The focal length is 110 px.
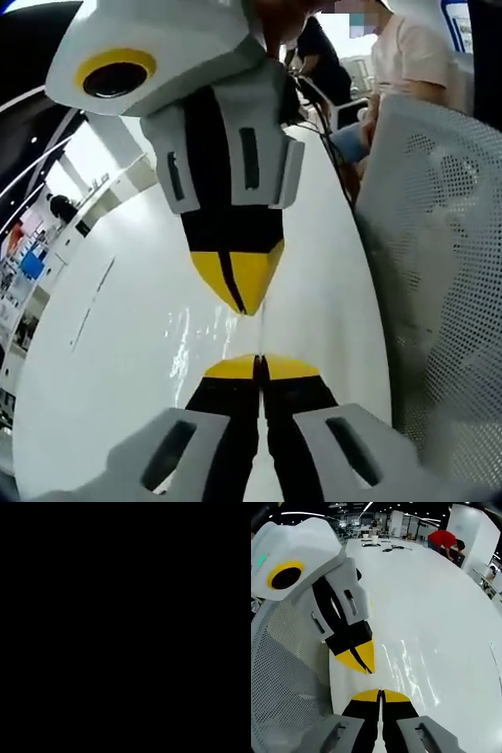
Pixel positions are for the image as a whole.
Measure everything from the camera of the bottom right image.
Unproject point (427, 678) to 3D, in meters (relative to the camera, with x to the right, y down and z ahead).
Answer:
(0.109, 0.109, 0.202)

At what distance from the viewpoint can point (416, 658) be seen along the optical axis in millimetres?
230

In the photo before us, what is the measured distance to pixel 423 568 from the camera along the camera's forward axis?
55.1cm

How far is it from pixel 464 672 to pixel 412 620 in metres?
0.211

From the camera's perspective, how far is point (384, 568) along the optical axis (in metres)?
0.475

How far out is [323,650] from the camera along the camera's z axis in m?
0.229

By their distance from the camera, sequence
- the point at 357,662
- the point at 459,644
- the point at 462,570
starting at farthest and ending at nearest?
the point at 462,570 > the point at 459,644 > the point at 357,662

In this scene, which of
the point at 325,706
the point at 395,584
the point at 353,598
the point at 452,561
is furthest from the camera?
the point at 452,561

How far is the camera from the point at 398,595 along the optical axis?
351 millimetres

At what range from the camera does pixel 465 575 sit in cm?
71.6

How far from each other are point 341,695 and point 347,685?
0.077ft

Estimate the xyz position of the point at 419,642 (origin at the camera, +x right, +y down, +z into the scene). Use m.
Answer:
(0.106, 0.036, 0.254)

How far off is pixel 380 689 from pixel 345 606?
0.169 m

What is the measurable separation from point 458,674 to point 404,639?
7.04 inches

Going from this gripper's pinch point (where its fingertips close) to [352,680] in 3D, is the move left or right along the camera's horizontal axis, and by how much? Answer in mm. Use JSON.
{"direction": "left", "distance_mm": 62}

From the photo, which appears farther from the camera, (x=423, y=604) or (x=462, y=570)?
(x=462, y=570)

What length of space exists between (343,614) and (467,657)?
345 millimetres

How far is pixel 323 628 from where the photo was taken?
99mm

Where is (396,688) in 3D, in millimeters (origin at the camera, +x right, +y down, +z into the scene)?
(38, 119, 189)

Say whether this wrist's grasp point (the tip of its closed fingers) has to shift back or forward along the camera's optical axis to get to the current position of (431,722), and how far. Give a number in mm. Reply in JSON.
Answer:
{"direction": "back", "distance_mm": 83}

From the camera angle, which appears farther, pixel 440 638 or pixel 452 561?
pixel 452 561

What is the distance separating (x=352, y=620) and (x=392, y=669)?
0.513 ft

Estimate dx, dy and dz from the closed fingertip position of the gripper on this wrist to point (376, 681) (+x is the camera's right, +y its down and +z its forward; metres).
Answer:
(-0.016, 0.038, 0.074)

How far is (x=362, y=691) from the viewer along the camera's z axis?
0.182 metres

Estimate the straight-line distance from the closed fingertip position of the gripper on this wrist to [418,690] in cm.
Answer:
11.3

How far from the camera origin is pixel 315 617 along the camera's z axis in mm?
96

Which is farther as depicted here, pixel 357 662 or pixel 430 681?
pixel 430 681
